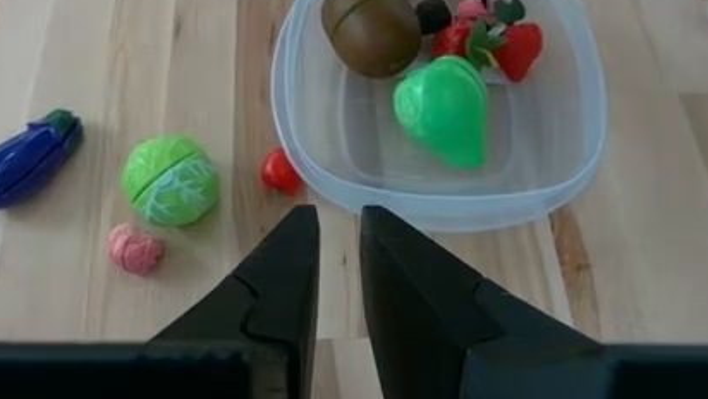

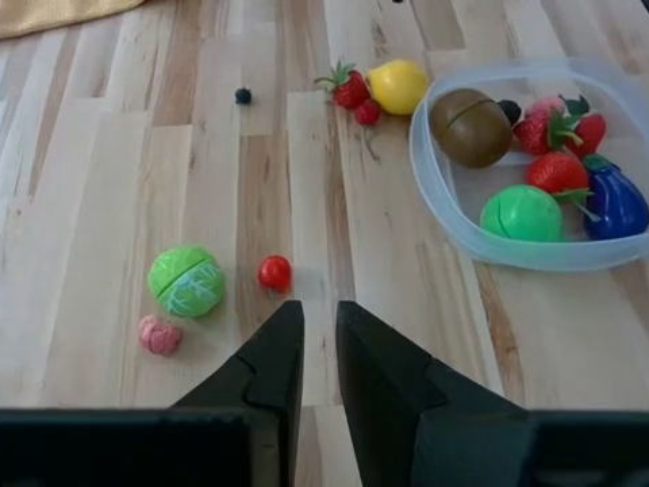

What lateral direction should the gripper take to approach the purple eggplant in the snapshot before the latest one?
left
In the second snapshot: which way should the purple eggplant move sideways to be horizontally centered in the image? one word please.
left
